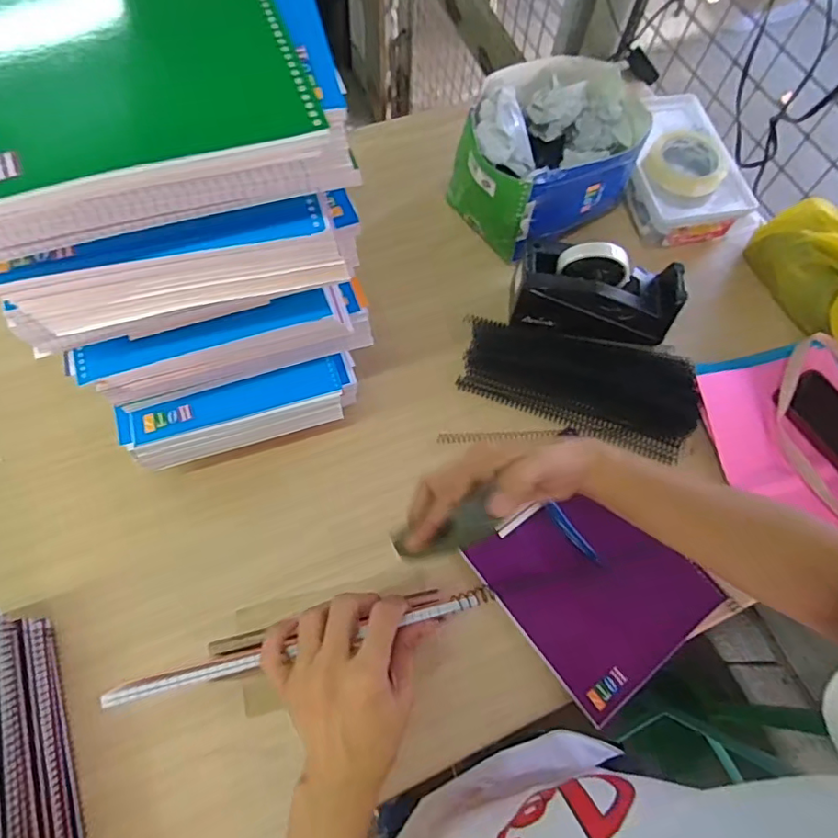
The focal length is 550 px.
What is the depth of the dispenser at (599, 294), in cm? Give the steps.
Edges: (513, 276), (684, 305)
True size ≈ 21.1 cm
Size in pixels = √((684 − 513)² + (305 − 276)²) = 173 px
Distance from the camera = focal length × true size ÷ size in pixels = 550 × 21.1 ÷ 173 = 67.1 cm
